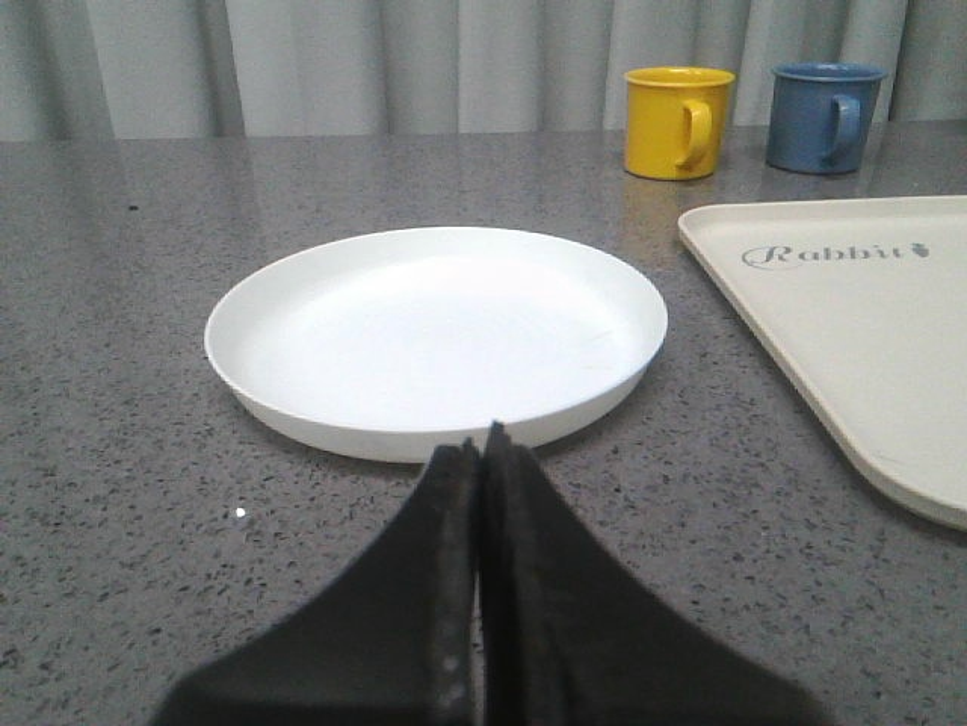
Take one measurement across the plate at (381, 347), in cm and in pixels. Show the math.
Actual size ≈ 17.6 cm
Opposite edges: (217, 371), (665, 311)
Size in pixels = sqrt((665 - 217)^2 + (371 - 311)^2) = 452 px
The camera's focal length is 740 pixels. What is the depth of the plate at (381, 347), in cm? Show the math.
Depth = focal length * actual size / size in pixels = 740 * 17.6 / 452 = 28.8 cm
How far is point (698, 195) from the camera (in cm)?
51.5
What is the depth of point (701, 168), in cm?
54.6
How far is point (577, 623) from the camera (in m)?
0.066
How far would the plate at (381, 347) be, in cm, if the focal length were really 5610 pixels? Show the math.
Depth = focal length * actual size / size in pixels = 5610 * 17.6 / 452 = 218.4 cm
